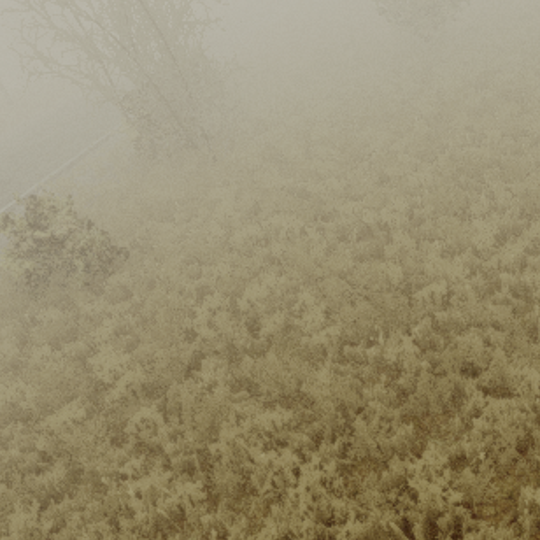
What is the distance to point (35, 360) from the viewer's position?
989 cm

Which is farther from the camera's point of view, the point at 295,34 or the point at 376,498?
the point at 295,34

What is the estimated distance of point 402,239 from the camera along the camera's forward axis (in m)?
9.44

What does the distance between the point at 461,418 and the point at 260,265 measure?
502 centimetres

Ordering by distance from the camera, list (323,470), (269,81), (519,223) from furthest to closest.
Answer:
(269,81) → (519,223) → (323,470)

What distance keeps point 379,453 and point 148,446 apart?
3.35 metres

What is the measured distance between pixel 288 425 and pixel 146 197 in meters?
9.00

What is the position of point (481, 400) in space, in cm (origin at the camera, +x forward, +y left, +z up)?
(655, -249, -151)

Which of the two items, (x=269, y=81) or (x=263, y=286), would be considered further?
(x=269, y=81)

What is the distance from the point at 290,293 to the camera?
9826 millimetres

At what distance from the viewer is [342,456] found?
694 cm

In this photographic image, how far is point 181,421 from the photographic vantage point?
8338mm

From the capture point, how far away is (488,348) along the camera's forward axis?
7.15 m

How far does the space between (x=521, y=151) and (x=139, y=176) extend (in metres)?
10.9

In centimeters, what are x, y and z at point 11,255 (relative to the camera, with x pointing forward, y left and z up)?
(1166, 504, 36)

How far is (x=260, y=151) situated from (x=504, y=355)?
35.9 feet

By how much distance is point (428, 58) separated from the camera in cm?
1860

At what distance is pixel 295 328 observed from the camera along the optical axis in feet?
30.4

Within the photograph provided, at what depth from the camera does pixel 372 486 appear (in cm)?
601

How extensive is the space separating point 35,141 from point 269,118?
1178cm

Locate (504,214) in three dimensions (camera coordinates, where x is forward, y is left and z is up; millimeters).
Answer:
(10113, -4417, 1047)

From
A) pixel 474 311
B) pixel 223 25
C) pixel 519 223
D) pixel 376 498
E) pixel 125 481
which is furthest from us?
pixel 223 25

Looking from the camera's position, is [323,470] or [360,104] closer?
[323,470]
